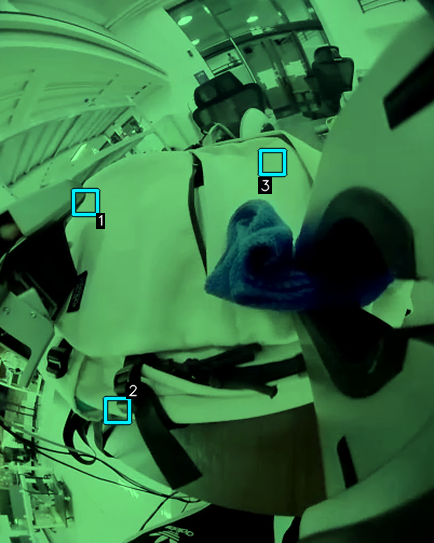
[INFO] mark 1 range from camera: 17.1 cm
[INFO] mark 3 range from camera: 17.0 cm
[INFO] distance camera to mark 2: 9.6 cm
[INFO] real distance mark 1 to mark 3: 23.8 cm
